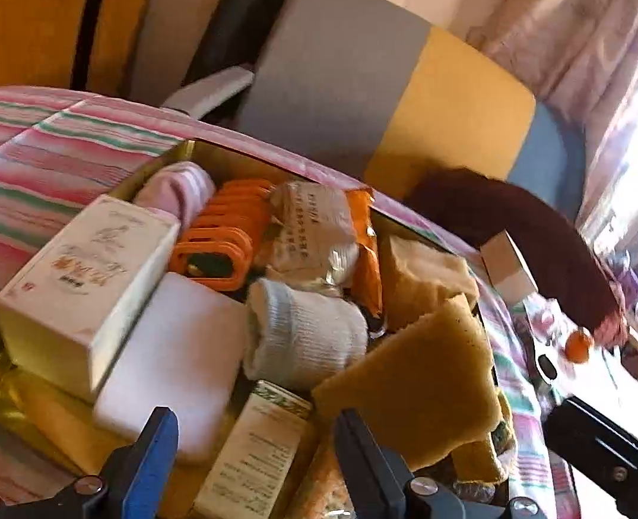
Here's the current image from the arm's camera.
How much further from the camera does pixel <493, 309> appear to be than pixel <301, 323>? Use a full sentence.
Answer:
The extra depth of pixel <493, 309> over pixel <301, 323> is 217 mm.
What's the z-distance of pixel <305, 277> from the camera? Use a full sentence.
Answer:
By my estimate, pixel <305, 277> is 223 mm from the camera.
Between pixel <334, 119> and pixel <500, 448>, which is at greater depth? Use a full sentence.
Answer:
Given pixel <334, 119> and pixel <500, 448>, the farther one from the lens is pixel <334, 119>.
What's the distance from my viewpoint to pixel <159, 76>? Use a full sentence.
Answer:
The z-distance from the camera to pixel <159, 76> is 1107 mm.
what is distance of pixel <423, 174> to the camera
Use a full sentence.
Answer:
Pixel <423, 174> is at a depth of 971 mm.
